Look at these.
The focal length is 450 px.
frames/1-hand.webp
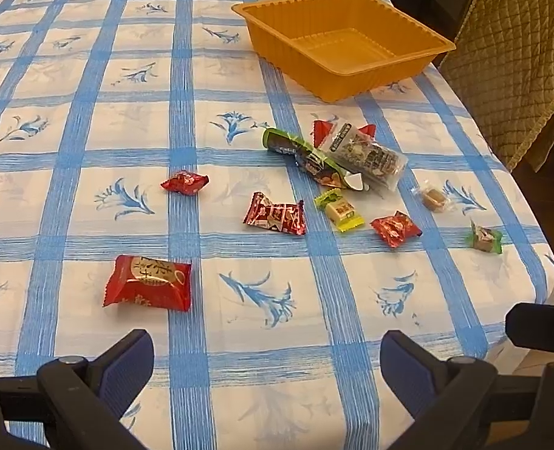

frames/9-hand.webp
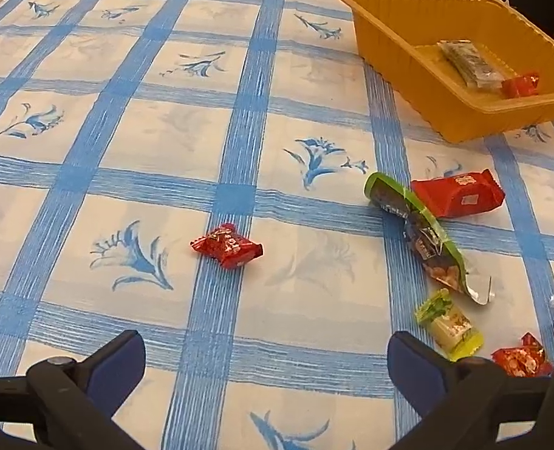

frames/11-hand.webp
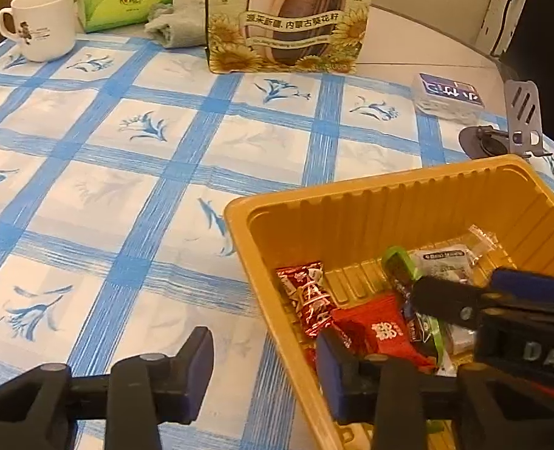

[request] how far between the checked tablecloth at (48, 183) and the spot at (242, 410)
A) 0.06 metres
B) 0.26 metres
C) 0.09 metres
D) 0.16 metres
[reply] B
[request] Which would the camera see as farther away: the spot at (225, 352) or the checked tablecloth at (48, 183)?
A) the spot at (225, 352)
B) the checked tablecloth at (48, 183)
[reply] B
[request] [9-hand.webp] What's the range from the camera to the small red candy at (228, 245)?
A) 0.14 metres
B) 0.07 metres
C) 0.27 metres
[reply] C
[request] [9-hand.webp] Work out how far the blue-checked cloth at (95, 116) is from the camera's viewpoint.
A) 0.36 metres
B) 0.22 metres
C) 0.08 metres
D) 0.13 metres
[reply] A
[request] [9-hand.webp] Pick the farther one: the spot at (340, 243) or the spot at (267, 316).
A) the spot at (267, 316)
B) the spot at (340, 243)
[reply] B
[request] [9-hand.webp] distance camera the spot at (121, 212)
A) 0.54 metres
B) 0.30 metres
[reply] B
